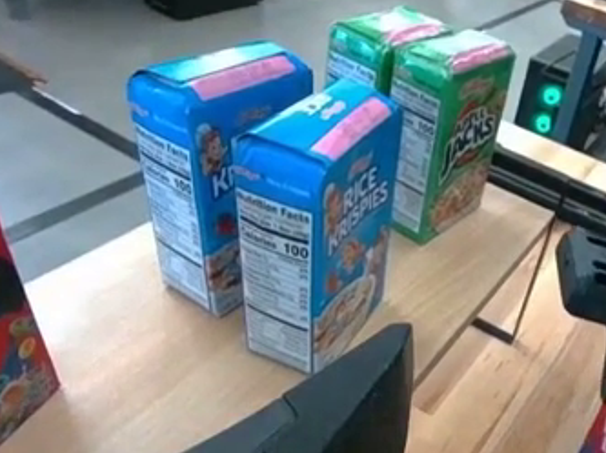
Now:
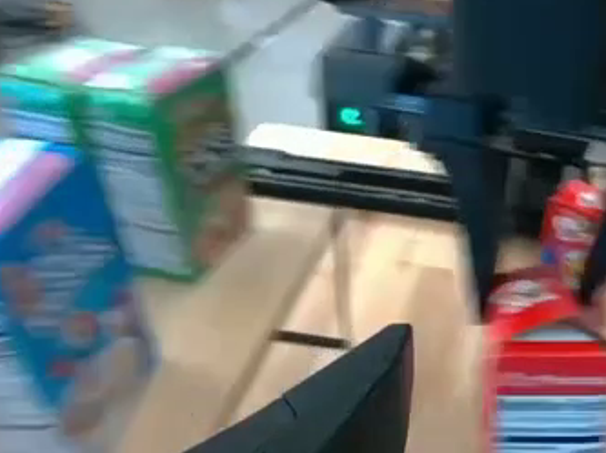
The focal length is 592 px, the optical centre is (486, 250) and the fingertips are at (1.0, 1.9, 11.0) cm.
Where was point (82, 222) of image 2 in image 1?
[380, 165]
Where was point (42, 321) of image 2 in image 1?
[335, 241]
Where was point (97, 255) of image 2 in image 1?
[377, 197]
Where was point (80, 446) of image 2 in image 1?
[318, 354]
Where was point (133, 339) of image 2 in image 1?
[374, 278]
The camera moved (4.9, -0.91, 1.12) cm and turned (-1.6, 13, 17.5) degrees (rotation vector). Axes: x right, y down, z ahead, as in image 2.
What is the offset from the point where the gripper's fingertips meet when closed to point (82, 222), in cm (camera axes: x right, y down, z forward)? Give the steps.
In image 1: (380, 165)
Lens distortion: small
Without the rotation = (380, 165) rotated by (1.6, -13, -17.5) degrees = (209, 201)
Disparity in x = 209 − 82 = 127 px
Pixels from centre = 209 − 486 = -277 px
Depth = (focal length × move right − pixels from centre × move ahead) ÷ disparity = (592 × 4.9 − (-277) × 1.12) ÷ 127 = (2900.8 − (-310.24)) ÷ 127 = 3211.04 ÷ 127 = 25.3 cm
Right of the camera ≈ -17.5 cm
Down from the camera ≈ -1.2 cm
From the fingertips = (right, down, depth) − fingertips = (-17.5, -1.2, 25.3) − (1.0, 1.9, 11.0) = (-18.5, -3.1, 14.3) cm
Between the fingers? no
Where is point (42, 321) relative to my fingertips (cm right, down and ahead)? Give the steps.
In image 1: (335, 241)
Lens distortion: small
Without the rotation = (335, 241) rotated by (1.6, -13, -17.5) degrees = (185, 295)
Disparity in x = 185 − 42 = 143 px
Pixels from centre = 185 − 486 = -301 px
Depth = (focal length × move right − pixels from centre × move ahead) ÷ disparity = (592 × 4.9 − (-301) × 1.12) ÷ 143 = (2900.8 − (-337.12)) ÷ 143 = 3237.92 ÷ 143 = 22.6 cm
Right of the camera ≈ -17.1 cm
Down from the camera ≈ 2.7 cm
From the fingertips = (right, down, depth) − fingertips = (-17.1, 2.7, 22.6) − (1.0, 1.9, 11.0) = (-18.1, 0.8, 11.6) cm
Between the fingers? no
